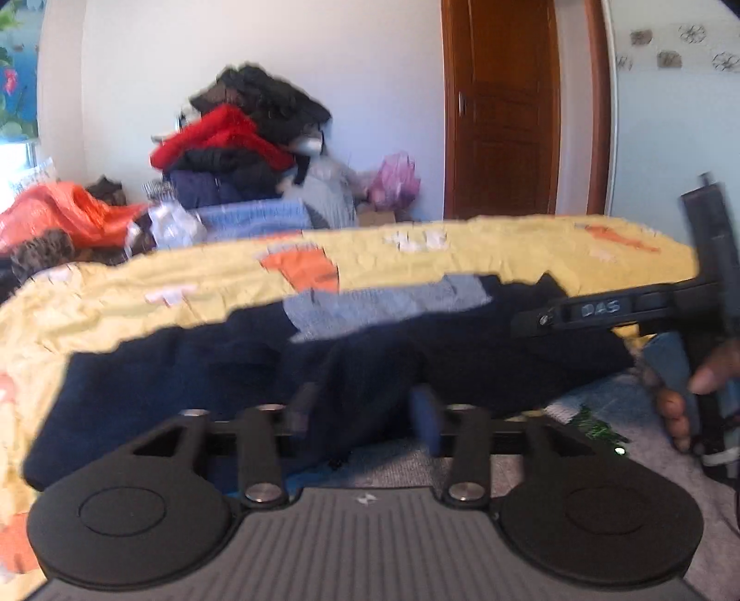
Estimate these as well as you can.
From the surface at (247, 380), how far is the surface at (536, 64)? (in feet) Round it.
roughly 9 feet
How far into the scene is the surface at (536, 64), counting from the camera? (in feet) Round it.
roughly 6 feet
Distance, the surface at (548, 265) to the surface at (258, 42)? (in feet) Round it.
roughly 7 feet
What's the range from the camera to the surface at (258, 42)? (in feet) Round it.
roughly 5 feet
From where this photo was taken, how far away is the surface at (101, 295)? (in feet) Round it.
roughly 1 foot
